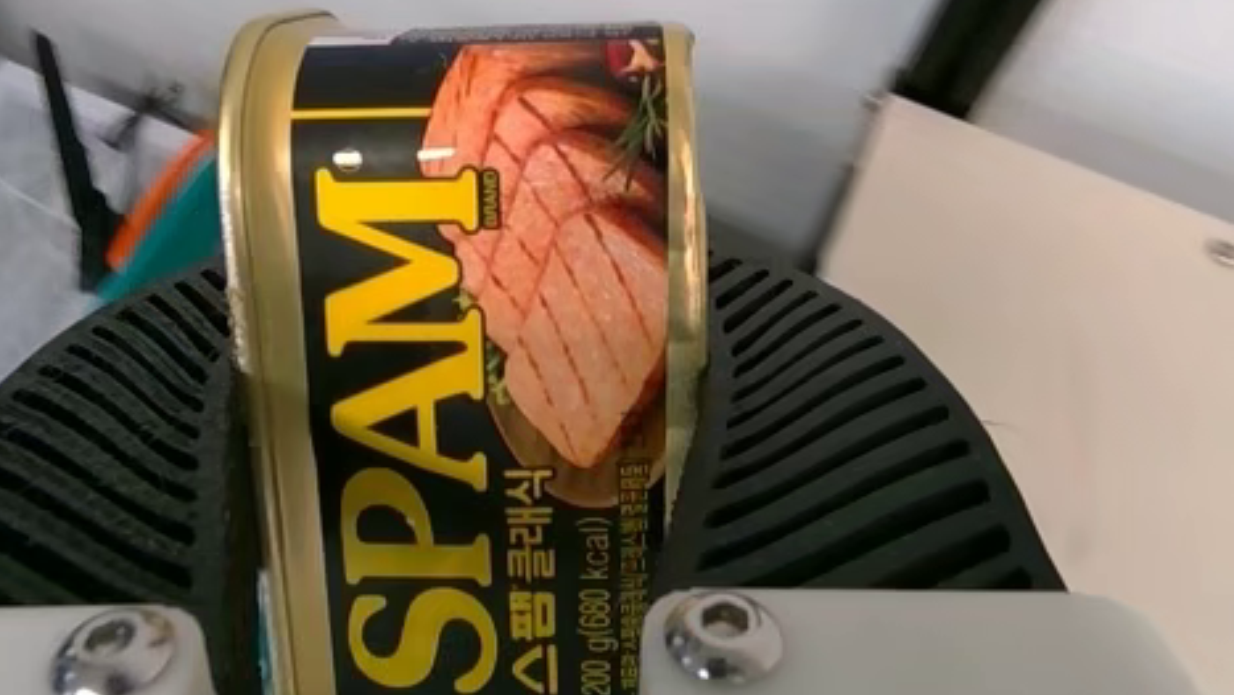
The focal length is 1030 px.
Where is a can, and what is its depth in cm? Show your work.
Position in the image: (466, 218)
Opposite edges: (248, 404), (699, 375)
Apparent span = √((699 - 248)² + (404 - 375)²) = 452 px
True span ≈ 4.6 cm
Distance from the camera = focal length × true span / apparent span = 1030 × 4.6 / 452 = 10.5 cm
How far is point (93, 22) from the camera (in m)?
0.88
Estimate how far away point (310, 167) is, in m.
0.10
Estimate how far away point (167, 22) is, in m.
0.83
